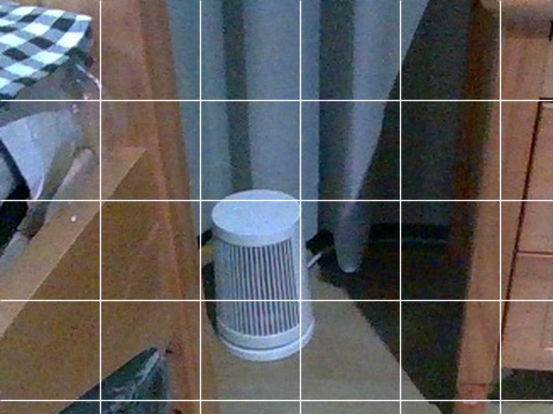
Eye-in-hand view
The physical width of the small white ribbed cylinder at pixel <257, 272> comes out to 12.2 centimetres.
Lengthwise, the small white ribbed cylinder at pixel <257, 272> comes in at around 22.3 centimetres.
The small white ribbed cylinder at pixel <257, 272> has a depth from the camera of 83.4 centimetres.
